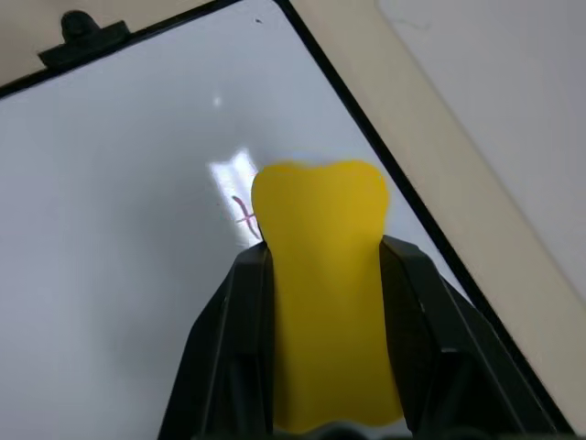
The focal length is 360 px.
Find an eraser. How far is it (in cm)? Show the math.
Position in the image: (326, 294)
Edges: (317, 166), (340, 419)
Apparent span = sqrt((340 - 317)^2 + (419 - 166)^2) = 254 px
Actual span: about 6.1 cm
Distance = focal length * actual span / apparent span = 360 * 6.1 / 254 = 8.6 cm
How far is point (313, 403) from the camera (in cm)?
8.2
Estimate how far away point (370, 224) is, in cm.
9.4
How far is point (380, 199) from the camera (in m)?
0.096
